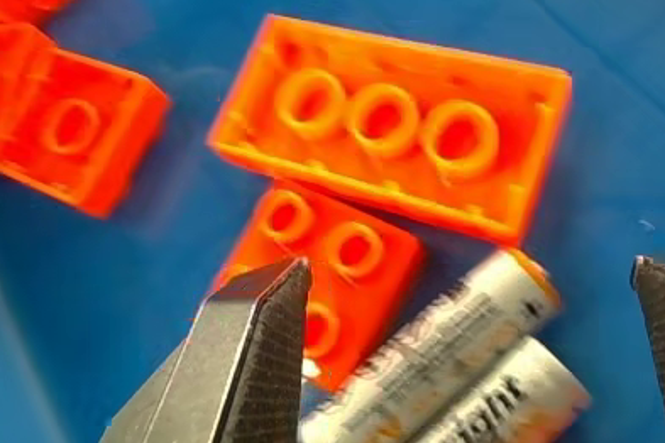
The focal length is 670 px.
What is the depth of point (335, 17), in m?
0.156
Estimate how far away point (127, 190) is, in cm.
15.4
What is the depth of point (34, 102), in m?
0.153
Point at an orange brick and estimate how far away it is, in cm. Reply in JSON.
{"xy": [434, 134], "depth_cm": 12.4}
